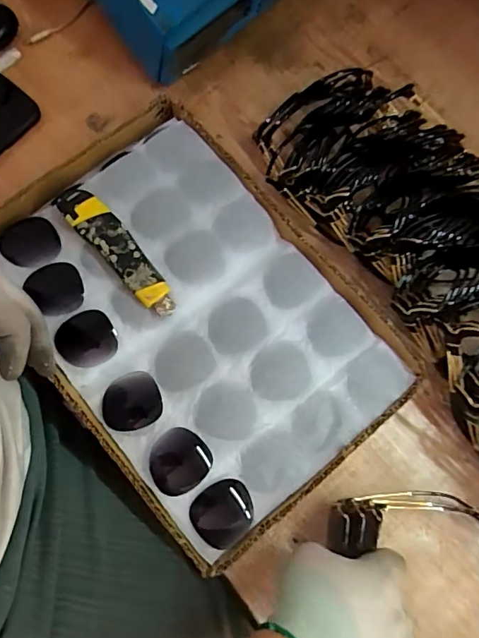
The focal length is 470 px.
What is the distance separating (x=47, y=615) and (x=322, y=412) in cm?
29.4

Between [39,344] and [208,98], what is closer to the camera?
[39,344]

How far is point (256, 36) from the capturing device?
595mm

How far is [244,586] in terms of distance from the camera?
0.445m

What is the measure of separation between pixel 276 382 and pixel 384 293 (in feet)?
0.535

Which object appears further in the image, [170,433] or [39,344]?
[170,433]

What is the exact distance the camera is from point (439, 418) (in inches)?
20.33

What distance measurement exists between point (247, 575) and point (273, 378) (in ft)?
0.614

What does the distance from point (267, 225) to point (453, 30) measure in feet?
1.298

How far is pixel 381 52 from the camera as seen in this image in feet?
2.064

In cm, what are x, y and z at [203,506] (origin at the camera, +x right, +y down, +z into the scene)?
(-3.7, 18.6, 46.5)

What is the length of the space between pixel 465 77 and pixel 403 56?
7.9cm

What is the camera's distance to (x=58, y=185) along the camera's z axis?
48.2cm

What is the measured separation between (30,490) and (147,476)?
104 mm

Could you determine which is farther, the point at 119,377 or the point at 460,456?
the point at 460,456

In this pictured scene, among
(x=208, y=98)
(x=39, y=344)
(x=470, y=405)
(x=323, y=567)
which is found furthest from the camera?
(x=208, y=98)

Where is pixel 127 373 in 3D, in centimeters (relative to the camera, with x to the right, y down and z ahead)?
(-11.2, 5.5, 45.9)

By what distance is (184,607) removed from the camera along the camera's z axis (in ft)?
1.324

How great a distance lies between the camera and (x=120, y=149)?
51.5 centimetres

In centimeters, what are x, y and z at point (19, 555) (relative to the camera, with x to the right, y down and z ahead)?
(-18.1, 19.5, 37.0)

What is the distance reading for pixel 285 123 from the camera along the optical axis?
564 mm

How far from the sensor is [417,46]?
0.632m

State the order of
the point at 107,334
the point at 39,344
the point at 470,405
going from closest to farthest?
the point at 39,344, the point at 470,405, the point at 107,334
